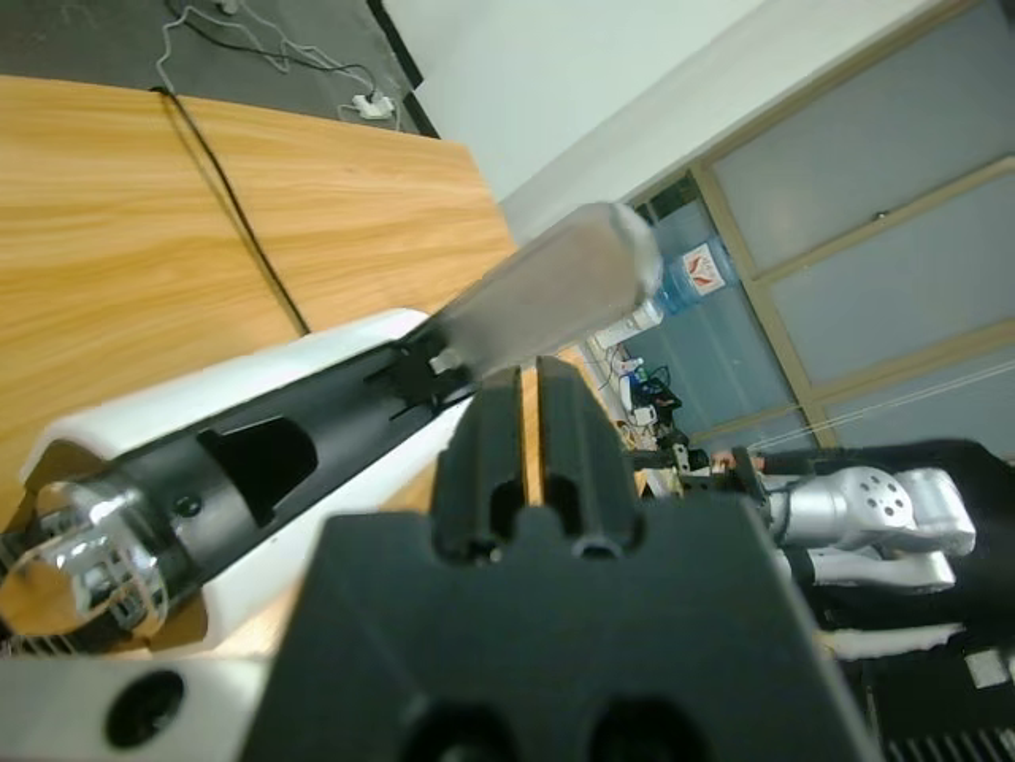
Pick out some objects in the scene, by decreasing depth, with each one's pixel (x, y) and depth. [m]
- blue water jug: [689, 277], 2.251 m
- white power strip: [379, 107], 1.938 m

